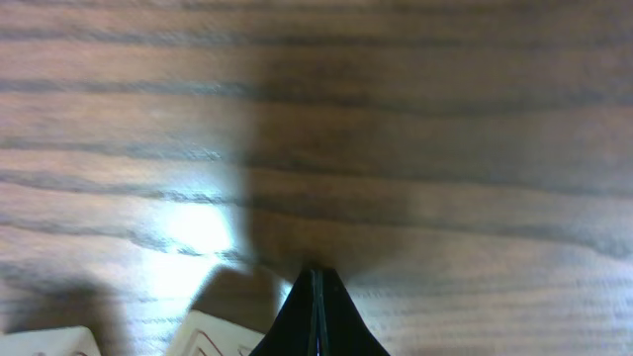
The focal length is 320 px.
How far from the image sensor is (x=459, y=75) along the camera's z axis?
8.2cm

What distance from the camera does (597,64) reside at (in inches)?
3.20

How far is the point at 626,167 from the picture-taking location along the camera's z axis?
0.088 meters

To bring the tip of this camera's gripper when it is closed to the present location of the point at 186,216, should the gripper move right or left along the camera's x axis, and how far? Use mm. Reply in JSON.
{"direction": "left", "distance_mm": 36}

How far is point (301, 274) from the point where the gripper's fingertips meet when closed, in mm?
10

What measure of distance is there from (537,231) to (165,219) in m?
0.109

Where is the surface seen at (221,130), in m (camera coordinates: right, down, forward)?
(-0.025, -0.012, 0.086)

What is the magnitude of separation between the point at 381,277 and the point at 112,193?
82mm

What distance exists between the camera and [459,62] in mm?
81

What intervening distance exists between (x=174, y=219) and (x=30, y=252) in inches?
1.83

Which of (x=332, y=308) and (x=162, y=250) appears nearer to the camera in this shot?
(x=332, y=308)

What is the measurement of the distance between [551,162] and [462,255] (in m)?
0.036

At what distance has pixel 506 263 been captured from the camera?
0.096m

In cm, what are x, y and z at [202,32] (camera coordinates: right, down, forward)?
(-2.8, -3.6, 8.0)

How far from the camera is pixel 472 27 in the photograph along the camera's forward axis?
79 mm

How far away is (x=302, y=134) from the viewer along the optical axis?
8.6 cm

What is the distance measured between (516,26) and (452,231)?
5.6 centimetres

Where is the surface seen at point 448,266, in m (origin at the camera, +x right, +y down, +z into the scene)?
(0.041, 0.027, 0.096)

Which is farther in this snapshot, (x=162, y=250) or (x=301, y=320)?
(x=162, y=250)

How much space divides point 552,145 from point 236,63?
8.7 cm

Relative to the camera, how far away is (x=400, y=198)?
0.091 meters

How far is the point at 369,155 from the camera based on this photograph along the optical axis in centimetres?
8.8

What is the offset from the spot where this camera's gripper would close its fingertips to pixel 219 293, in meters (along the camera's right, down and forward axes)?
(-0.029, 0.001, 0.004)
